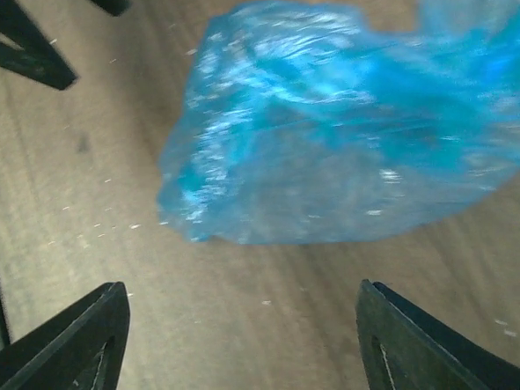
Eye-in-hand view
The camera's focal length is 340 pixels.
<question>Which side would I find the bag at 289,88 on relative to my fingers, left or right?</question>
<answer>Right</answer>
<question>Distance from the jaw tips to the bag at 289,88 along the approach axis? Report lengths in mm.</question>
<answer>128 millimetres</answer>
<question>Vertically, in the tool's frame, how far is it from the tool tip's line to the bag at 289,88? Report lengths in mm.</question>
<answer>35 millimetres up</answer>
